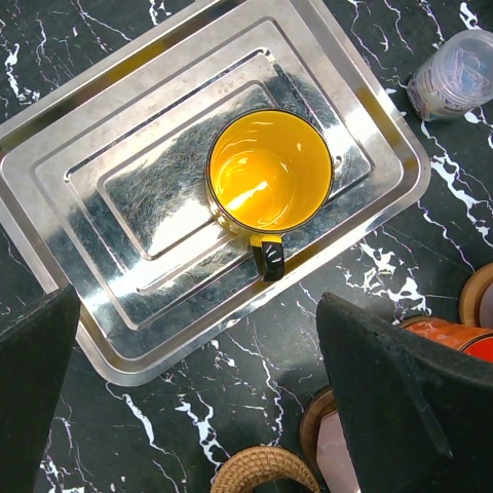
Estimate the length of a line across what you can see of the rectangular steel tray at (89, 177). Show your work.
Actual size ≈ 34.8 cm
Opposite edges: (38, 277), (362, 60)
Size in pixels = √((362 − 38)² + (277 − 60)²) = 390 px
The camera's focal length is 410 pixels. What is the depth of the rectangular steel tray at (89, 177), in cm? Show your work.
Depth = focal length × actual size / size in pixels = 410 × 34.8 / 390 = 36.6 cm
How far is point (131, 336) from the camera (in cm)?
35.6
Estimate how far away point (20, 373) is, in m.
0.103
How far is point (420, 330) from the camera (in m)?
0.328
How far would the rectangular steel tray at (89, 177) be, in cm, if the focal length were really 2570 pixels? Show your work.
Depth = focal length × actual size / size in pixels = 2570 × 34.8 / 390 = 229.3 cm
